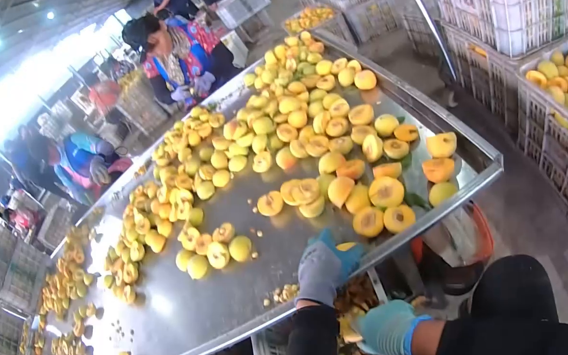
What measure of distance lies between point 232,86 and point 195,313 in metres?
1.013

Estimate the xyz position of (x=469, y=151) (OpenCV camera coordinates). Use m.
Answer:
(0.366, -0.057, 0.504)

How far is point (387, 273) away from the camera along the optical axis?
734 mm

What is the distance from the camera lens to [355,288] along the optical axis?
0.794 meters

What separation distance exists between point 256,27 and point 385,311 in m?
3.423

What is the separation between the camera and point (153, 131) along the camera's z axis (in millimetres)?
3138

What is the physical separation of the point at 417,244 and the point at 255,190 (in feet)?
1.506

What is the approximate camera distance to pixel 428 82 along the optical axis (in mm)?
1211

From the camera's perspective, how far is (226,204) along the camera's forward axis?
859 millimetres

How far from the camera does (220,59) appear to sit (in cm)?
151.6

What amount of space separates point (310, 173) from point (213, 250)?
31.9 centimetres

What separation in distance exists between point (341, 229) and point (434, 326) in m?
0.295

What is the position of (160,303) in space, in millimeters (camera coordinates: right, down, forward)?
(-351, 346, 727)

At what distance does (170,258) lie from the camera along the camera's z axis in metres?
0.825

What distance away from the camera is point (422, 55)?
1367 mm

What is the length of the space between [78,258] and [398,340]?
153.8 cm

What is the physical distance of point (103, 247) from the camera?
1221mm

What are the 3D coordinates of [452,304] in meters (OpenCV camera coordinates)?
(0.476, 0.352, 0.682)
